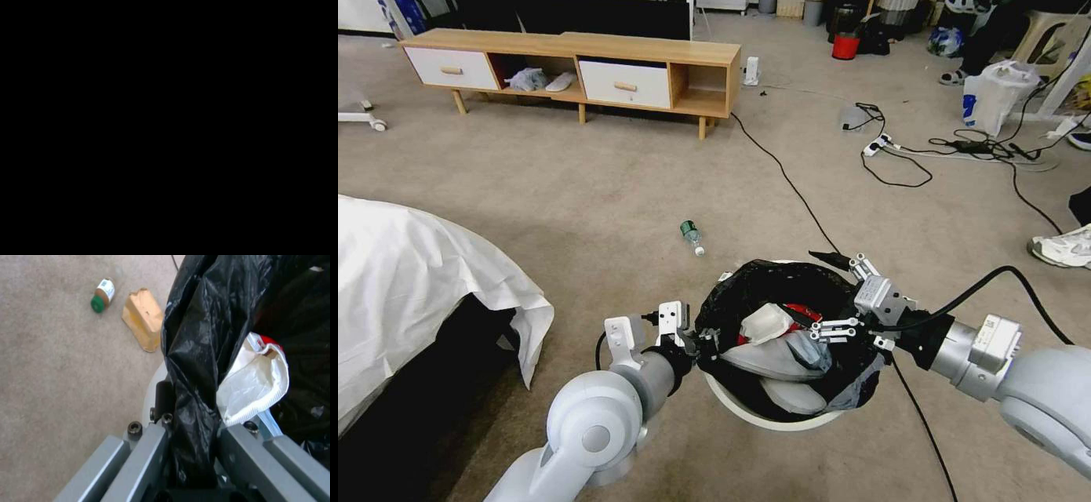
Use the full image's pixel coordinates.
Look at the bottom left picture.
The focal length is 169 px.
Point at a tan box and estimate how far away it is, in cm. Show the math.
Pixel: (144, 318)
Edge pixels: (131, 329), (161, 310)
Apparent size = sqrt((161 - 131)**2 + (329 - 310)**2) = 36 px
Actual size ~ 12.0 cm
Distance from the camera = focal length * actual size / apparent size = 169 * 12.0 / 36 = 56.3 cm
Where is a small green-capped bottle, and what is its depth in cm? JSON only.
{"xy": [102, 295], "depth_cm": 53.3}
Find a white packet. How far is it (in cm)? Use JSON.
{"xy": [254, 385], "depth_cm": 17.0}
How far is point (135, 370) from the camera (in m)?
0.563
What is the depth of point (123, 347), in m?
0.569
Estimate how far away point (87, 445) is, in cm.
42.8
